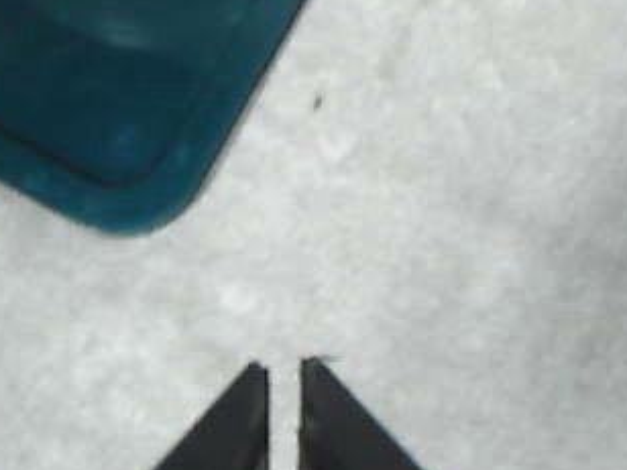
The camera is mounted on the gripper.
true distance point (222, 80) to point (349, 49) (inches): 1.5
point (167, 355) range from camera (inches): 10.0
point (222, 80) z distance from camera (inches): 10.1
point (566, 165) camera range (inches): 9.9
